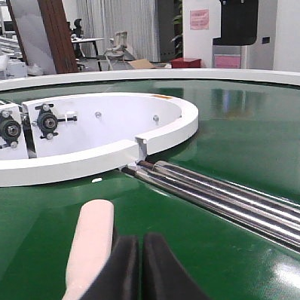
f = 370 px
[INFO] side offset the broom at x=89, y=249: 0.042m left
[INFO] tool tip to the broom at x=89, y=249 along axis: 0.188m
